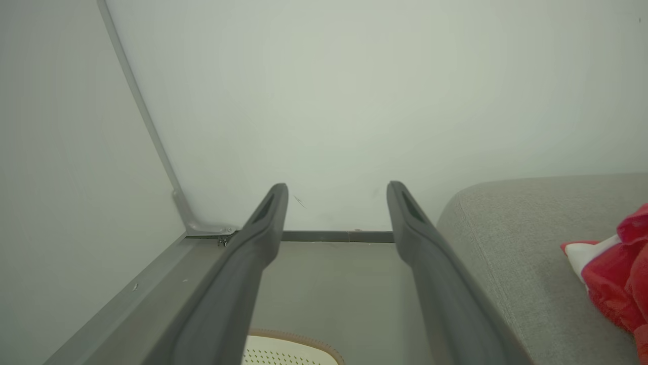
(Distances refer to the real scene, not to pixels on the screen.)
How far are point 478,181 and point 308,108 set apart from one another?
22.24 inches

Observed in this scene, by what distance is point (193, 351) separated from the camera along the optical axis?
5.5 cm

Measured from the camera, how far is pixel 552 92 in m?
0.59

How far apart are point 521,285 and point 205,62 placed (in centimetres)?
93.4

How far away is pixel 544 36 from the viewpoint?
0.54 m

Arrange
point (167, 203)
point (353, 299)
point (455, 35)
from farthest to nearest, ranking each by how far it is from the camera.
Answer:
1. point (167, 203)
2. point (353, 299)
3. point (455, 35)

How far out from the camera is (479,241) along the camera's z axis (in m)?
0.37

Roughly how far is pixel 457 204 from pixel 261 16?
687 millimetres

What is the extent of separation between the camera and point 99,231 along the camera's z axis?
748 millimetres

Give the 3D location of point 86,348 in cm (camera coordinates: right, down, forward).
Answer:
(-69.3, 43.1, 68.3)

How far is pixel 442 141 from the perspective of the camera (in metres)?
0.71

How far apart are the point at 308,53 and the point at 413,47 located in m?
0.28

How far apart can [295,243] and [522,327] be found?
2.822 feet

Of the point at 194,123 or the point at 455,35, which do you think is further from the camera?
the point at 194,123

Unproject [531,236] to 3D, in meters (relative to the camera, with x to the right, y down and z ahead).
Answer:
(0.280, 0.048, 0.323)

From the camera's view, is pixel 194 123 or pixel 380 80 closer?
pixel 380 80

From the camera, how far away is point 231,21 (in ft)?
2.25

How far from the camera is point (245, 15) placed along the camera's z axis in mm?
669

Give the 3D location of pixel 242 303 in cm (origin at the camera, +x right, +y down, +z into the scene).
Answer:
(-2.4, 3.0, 7.3)

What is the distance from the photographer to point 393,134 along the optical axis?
73.6 centimetres

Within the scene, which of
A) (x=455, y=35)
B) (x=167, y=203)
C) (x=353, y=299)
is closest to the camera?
(x=455, y=35)

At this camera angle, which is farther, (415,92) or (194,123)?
(194,123)

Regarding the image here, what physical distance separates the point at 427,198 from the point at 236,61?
734 millimetres
